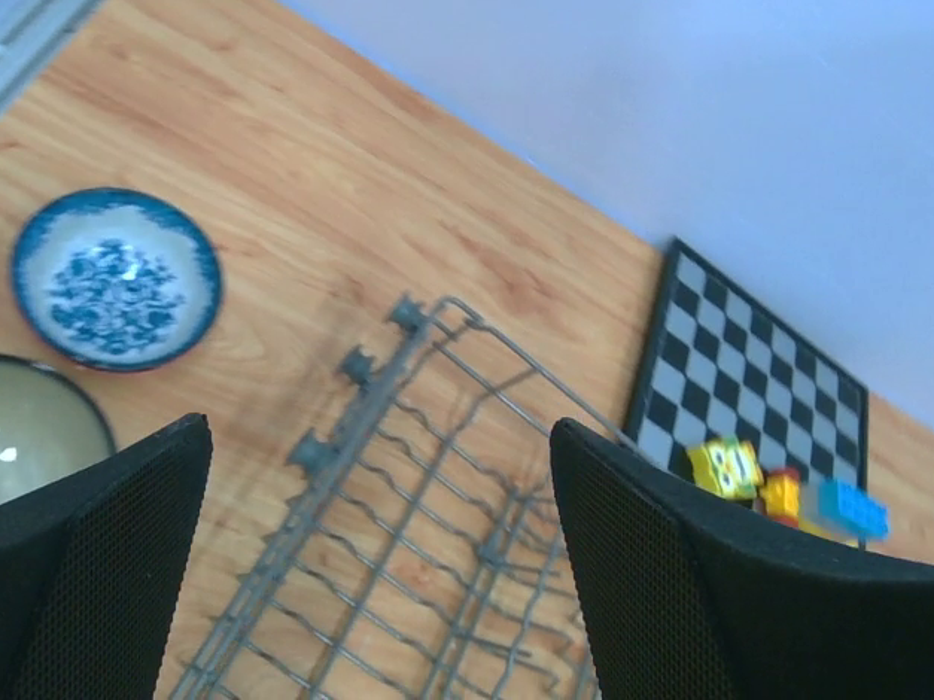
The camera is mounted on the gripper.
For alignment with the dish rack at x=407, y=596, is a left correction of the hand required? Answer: no
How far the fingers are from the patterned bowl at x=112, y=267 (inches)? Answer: 13 inches
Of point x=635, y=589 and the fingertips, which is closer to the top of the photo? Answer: the fingertips
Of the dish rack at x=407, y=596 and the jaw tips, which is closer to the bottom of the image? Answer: the dish rack at x=407, y=596
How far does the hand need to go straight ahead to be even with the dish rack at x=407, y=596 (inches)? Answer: 3 inches
